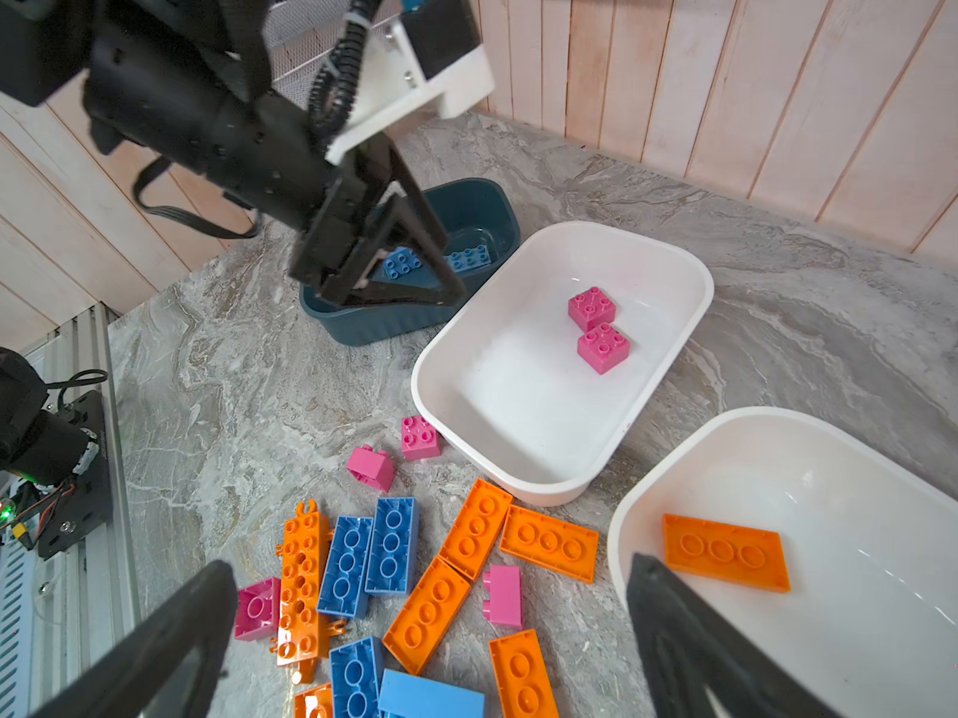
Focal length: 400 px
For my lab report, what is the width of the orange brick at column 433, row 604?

34 mm

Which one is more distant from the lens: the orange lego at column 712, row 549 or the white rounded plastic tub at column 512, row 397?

The white rounded plastic tub

